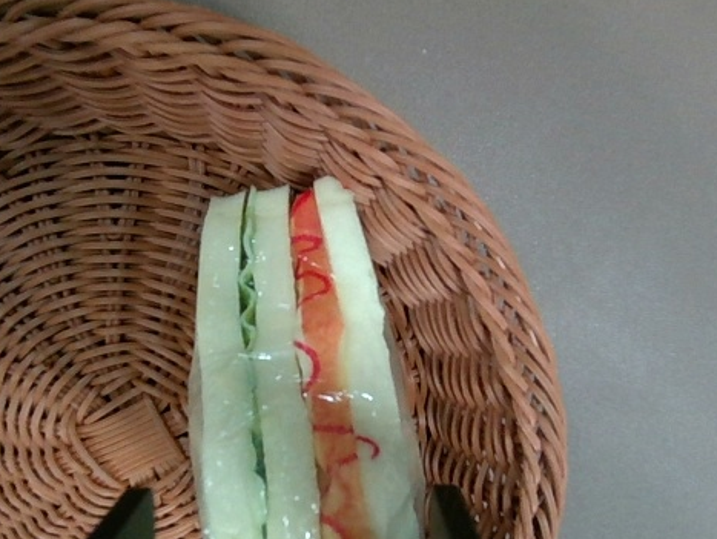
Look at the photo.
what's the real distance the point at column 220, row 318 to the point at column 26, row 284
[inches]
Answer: 3.5 inches.
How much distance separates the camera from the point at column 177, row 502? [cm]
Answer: 22.5 centimetres.
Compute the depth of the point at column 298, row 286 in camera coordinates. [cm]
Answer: 16.5 centimetres.
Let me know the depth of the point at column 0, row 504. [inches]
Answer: 8.8 inches.
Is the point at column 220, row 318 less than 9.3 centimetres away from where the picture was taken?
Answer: No.
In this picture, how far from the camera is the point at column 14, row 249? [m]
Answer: 0.206 metres.
